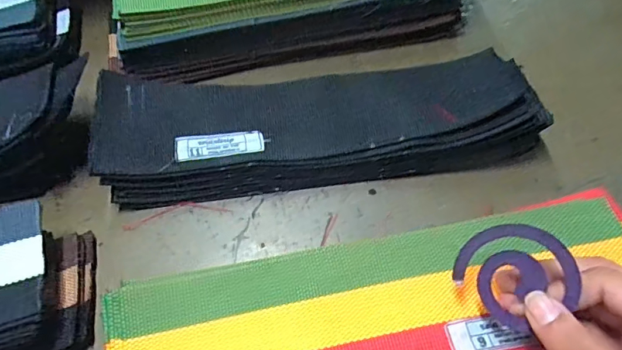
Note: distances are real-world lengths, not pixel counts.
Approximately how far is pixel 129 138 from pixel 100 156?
23 mm

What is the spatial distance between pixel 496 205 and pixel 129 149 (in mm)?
256

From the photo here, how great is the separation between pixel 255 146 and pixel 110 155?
0.10m

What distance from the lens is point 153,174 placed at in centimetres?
31.7

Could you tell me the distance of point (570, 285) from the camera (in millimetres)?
213

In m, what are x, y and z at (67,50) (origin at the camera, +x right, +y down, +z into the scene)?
(-0.211, -0.108, 0.403)

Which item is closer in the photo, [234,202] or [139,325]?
[139,325]

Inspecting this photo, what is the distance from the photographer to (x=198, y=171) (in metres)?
0.32

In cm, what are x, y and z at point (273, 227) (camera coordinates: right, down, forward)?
(-2.6, 3.6, 32.1)

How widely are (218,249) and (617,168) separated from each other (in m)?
0.29

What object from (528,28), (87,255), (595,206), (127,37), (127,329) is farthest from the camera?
(528,28)

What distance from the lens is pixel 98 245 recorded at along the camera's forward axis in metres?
0.32

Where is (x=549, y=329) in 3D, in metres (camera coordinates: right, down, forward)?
(0.105, 0.068, 0.205)

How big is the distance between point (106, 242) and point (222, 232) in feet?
0.26

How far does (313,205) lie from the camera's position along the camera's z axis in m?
0.33

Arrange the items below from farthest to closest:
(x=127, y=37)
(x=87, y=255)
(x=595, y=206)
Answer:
(x=127, y=37), (x=87, y=255), (x=595, y=206)

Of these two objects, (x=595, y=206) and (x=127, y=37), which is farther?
(x=127, y=37)

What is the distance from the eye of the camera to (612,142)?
0.34 m

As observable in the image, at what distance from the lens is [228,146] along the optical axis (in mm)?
326

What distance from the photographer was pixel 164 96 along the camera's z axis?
0.34 meters

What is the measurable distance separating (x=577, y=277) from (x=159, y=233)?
9.89 inches

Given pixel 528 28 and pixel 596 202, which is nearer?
pixel 596 202

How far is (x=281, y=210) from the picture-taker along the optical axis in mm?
327
